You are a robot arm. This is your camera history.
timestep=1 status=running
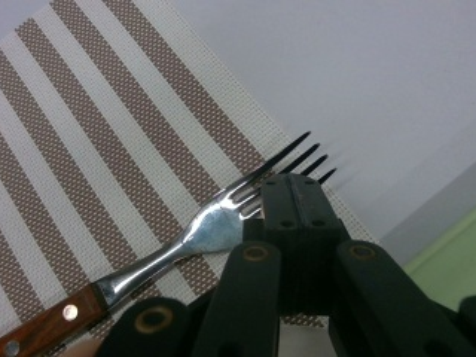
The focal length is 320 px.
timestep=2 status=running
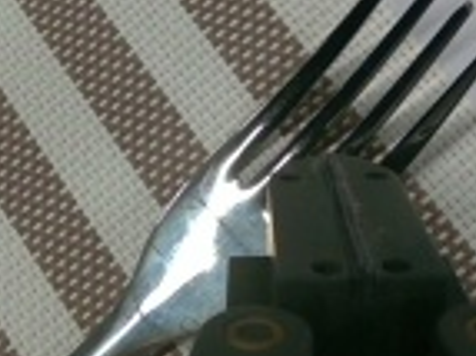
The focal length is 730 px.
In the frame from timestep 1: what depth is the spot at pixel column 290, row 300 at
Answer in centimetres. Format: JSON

{"value_cm": 7.9}

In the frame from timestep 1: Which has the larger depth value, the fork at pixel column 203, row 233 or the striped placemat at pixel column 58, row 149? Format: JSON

{"value": "striped placemat"}

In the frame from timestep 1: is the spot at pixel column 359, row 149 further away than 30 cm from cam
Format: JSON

{"value": false}

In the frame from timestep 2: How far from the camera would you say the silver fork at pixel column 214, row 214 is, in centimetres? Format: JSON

{"value_cm": 11.5}

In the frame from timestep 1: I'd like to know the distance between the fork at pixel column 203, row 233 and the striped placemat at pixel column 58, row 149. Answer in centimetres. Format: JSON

{"value_cm": 8.2}

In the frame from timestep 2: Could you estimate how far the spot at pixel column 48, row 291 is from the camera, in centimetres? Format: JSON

{"value_cm": 12.0}

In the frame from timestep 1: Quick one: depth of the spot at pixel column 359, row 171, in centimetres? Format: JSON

{"value_cm": 13.1}

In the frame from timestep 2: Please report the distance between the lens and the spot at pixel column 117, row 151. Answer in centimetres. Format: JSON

{"value_cm": 12.1}

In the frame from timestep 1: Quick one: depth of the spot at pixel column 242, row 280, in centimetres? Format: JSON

{"value_cm": 6.1}

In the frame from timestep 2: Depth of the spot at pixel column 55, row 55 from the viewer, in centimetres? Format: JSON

{"value_cm": 12.6}

